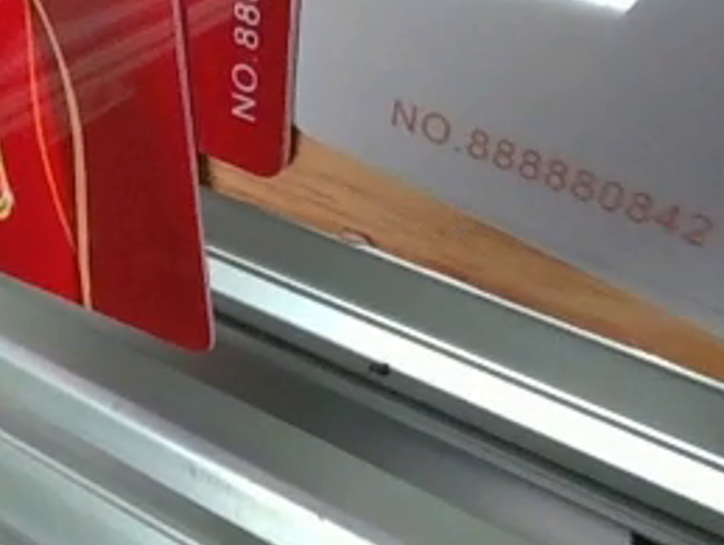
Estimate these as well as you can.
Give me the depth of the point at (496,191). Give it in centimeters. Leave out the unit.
9.0

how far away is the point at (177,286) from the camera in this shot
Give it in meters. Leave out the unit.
0.118

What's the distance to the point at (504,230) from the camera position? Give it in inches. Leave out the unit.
3.6

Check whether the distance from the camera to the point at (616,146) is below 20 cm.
yes

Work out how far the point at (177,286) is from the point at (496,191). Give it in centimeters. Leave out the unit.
4.2

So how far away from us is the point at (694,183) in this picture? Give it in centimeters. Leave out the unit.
8.1

